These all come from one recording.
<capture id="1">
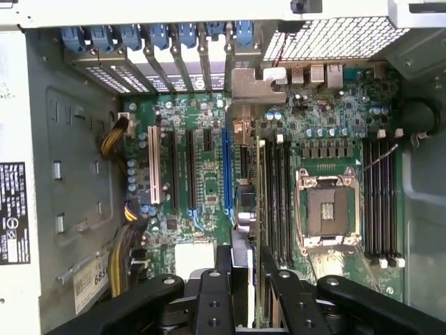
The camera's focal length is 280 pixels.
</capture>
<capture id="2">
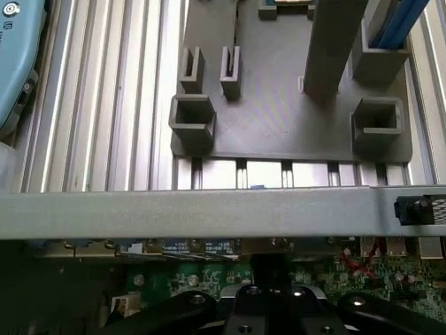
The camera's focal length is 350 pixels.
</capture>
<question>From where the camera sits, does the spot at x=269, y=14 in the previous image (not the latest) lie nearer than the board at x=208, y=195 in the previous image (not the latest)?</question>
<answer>Yes.</answer>
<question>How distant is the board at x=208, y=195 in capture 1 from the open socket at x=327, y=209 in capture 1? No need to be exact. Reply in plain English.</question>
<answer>Looks like 0.14 m.</answer>
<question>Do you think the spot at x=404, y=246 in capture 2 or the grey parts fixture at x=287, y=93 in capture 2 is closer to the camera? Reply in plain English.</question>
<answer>The spot at x=404, y=246 in capture 2 sits closer.</answer>
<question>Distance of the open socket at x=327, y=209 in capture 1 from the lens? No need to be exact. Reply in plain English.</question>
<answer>0.32 m, roughly.</answer>
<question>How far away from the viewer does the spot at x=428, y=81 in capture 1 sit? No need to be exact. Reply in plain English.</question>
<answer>Around 0.27 m.</answer>
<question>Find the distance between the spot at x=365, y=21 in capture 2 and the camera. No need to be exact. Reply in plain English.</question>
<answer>0.29 m from the camera.</answer>
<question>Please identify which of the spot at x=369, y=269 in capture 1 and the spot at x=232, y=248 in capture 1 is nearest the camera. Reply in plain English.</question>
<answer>I'd say the spot at x=232, y=248 in capture 1.</answer>
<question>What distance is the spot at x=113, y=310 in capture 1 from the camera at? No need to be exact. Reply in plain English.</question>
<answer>Close to 0.08 m.</answer>
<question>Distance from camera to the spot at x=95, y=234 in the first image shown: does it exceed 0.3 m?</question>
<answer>No.</answer>
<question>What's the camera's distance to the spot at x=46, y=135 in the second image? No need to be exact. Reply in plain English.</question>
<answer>Estimated at 0.33 m.</answer>
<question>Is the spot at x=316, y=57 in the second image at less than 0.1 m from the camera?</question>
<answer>No.</answer>
